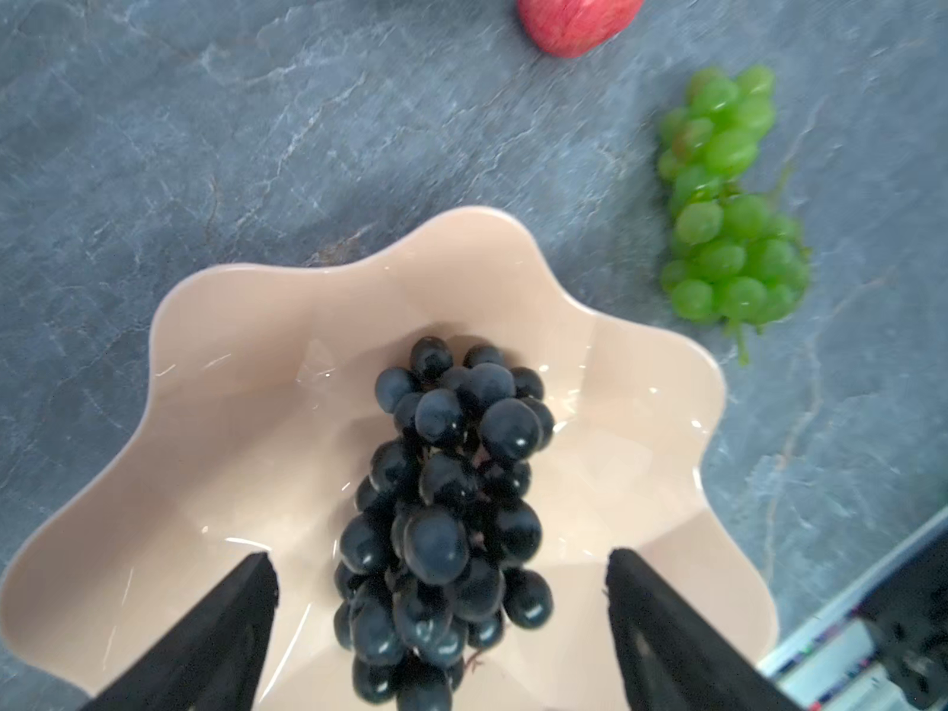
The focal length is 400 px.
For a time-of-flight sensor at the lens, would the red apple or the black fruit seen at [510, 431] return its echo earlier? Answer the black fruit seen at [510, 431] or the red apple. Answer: The black fruit.
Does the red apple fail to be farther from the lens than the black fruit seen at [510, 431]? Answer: No.
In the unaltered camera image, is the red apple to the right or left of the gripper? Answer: Right.
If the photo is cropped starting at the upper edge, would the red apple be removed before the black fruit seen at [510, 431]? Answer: Yes.
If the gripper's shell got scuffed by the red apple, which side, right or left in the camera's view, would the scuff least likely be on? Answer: Left.
